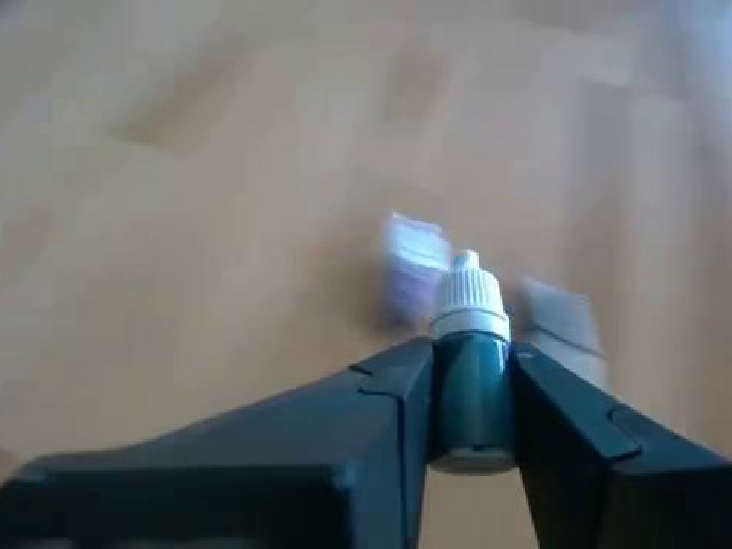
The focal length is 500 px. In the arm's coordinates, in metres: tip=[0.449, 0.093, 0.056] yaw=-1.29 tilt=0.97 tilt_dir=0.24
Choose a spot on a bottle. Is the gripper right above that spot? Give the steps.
Bottle: at (473, 436)
Going straight down, the gripper lands at: (475, 359)
Offset right in the picture ≈ -0.003 m
Offset up in the picture ≈ -0.021 m
Picture right, in the arm's axes = (cos(yaw), sin(yaw)) = (cos(-1.29), sin(-1.29)) = (0.277, -0.961)
Picture up, in the arm's axes = (-sin(yaw), cos(yaw)) = (0.961, 0.277)
Move = offset right × picture right + offset up × picture up = -0.003 × (0.277, -0.961) + (-0.021) × (0.961, 0.277) = (-0.021, -0.003) m
Target = tip + move = (0.449, 0.093) + (-0.021, -0.003) = (0.428, 0.090) m
Distance to move = √((-0.021)² + (-0.003)²) = 0.021 m
Lined up (within 0.02 m)? 0.021 ≥ 0.02, so no
